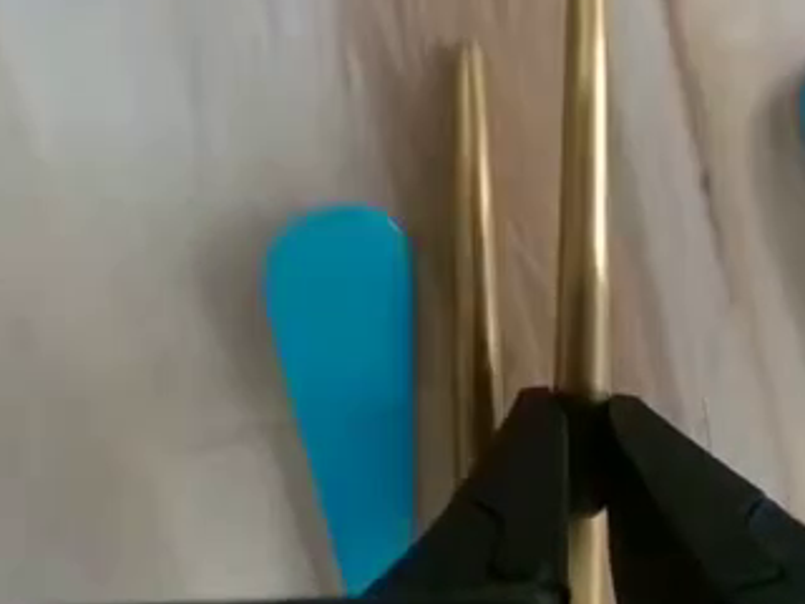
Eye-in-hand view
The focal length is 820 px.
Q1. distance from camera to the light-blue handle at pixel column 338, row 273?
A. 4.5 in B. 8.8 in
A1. A

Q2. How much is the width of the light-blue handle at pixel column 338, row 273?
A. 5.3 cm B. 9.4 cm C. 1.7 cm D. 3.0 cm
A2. C

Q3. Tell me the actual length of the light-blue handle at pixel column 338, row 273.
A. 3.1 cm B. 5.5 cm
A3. B

